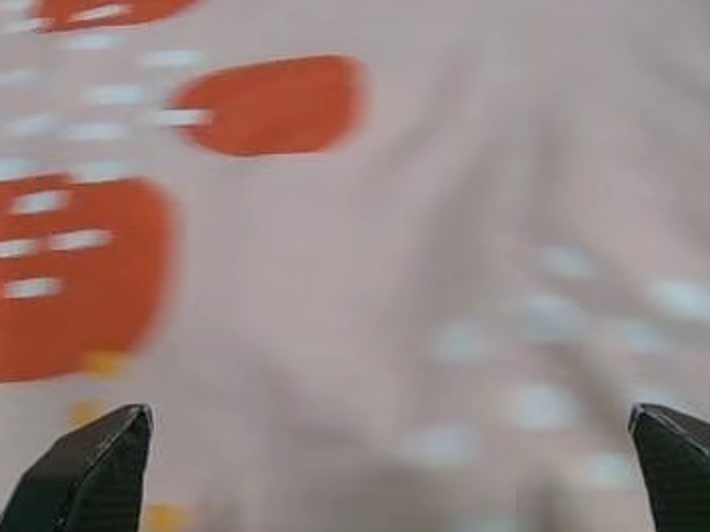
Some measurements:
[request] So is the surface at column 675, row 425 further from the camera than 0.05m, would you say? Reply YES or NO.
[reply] YES.
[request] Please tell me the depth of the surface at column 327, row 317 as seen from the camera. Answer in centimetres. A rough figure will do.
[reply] 19cm.
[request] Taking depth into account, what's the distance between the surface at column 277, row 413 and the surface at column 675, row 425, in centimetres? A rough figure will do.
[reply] 10cm.
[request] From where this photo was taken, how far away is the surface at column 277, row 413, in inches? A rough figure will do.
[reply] 7in.
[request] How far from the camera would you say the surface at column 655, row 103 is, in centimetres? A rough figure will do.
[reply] 20cm.
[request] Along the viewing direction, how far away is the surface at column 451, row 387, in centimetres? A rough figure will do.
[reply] 18cm.
